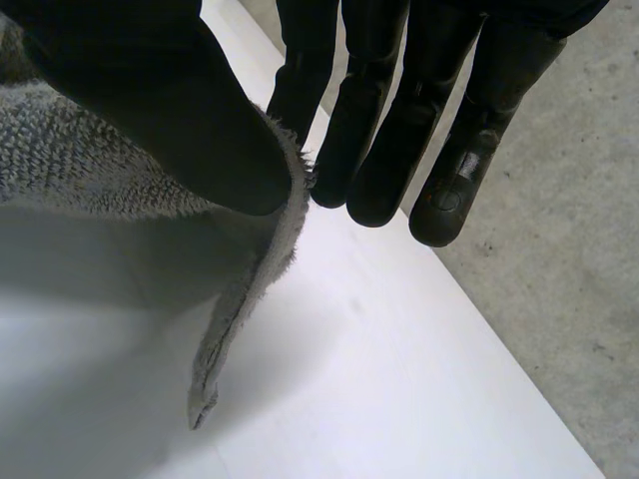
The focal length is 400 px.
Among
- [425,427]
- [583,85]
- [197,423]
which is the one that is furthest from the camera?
[583,85]

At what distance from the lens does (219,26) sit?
681mm

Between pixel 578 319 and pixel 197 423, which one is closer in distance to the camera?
pixel 197 423

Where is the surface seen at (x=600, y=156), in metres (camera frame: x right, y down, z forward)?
(0.398, -0.112, 0.545)

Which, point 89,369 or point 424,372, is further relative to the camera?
point 424,372

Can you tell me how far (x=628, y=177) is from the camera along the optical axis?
1.738 feet

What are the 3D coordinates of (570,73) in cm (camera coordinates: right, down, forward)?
(36.5, -23.4, 55.8)

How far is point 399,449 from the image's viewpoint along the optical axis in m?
0.280

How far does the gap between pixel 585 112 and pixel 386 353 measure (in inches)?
18.51

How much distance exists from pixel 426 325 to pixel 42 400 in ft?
1.253

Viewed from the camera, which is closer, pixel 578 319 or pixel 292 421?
pixel 292 421

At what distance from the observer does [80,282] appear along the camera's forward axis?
19.2 centimetres

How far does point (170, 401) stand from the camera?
18.5cm

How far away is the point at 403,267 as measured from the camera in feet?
1.722

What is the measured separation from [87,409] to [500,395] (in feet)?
1.528

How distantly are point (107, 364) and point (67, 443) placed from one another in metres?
0.035

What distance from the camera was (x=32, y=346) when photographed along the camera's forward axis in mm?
160

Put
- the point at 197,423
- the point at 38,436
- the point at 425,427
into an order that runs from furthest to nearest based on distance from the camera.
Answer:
1. the point at 425,427
2. the point at 197,423
3. the point at 38,436

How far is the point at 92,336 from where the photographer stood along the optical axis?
0.587 ft

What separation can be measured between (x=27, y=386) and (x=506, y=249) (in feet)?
2.041

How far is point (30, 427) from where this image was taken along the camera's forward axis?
0.470 ft

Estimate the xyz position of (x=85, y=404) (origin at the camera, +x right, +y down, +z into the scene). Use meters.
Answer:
(-0.094, 0.069, 0.160)

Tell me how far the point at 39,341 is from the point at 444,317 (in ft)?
1.475
